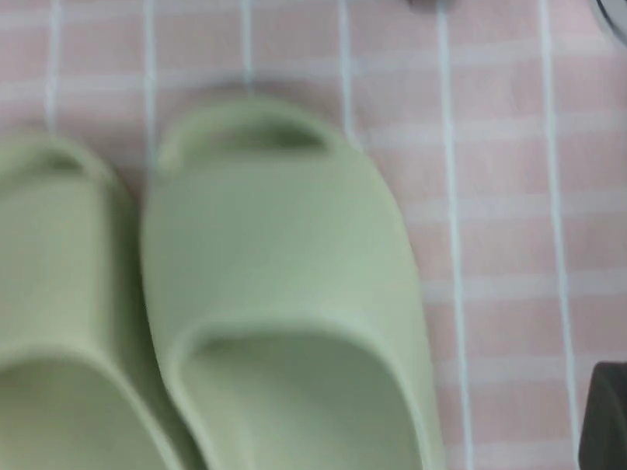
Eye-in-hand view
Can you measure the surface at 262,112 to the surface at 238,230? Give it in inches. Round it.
3 in
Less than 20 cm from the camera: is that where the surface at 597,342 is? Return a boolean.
false
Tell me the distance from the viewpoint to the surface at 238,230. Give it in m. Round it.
0.26 m
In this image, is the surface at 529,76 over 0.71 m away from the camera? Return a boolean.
false
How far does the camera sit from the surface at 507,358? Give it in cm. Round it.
31 cm
